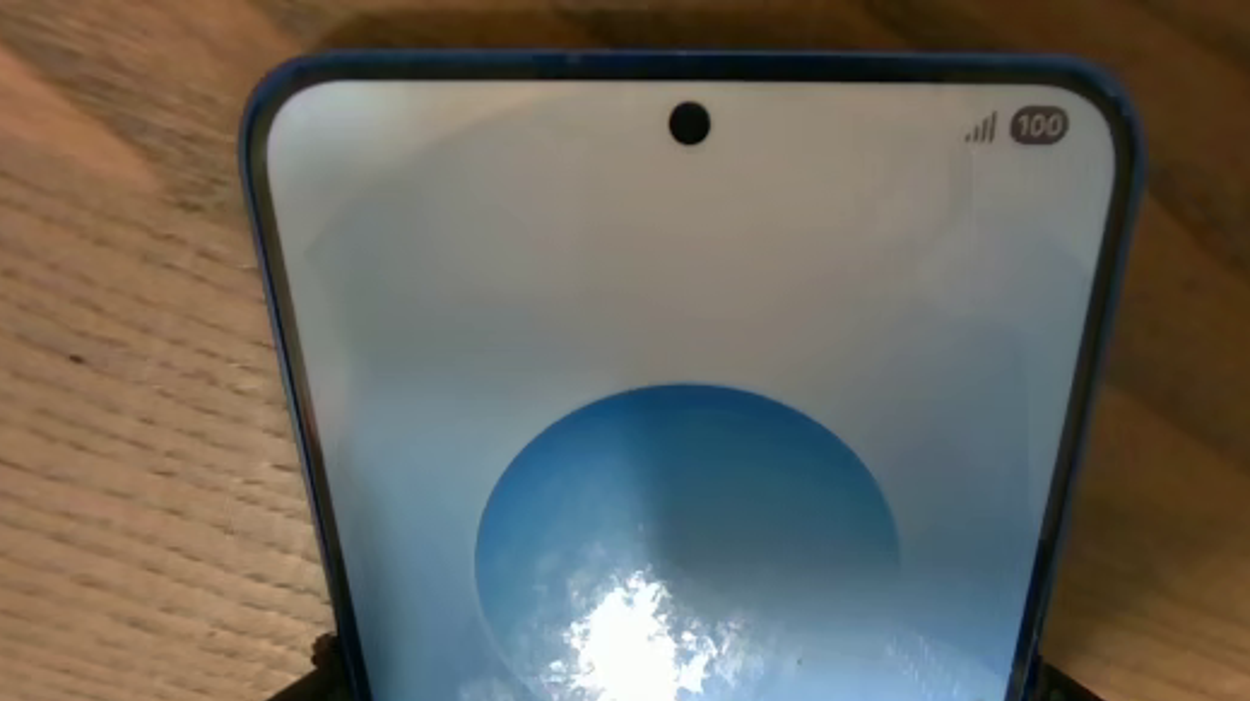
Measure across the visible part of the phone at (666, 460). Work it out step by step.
True size ≈ 7.7 cm
Opposite edges: (304, 460), (1075, 460)
Apparent size = 1075 − 304 = 771 px
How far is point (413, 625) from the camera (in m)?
0.084
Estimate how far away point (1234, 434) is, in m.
0.085
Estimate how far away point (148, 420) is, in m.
0.082
